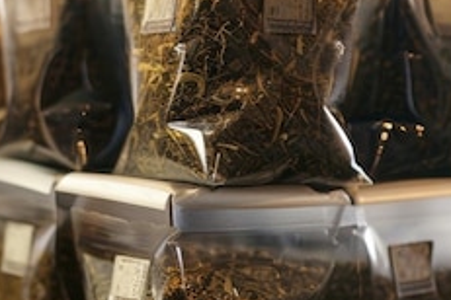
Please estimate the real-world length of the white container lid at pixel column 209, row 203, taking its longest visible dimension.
At its longest, the white container lid at pixel column 209, row 203 measures roughly 11.6 centimeters.

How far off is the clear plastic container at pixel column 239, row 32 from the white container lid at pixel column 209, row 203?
Going straight from the white container lid at pixel column 209, row 203 to the clear plastic container at pixel column 239, row 32 covers 7.4 centimeters.

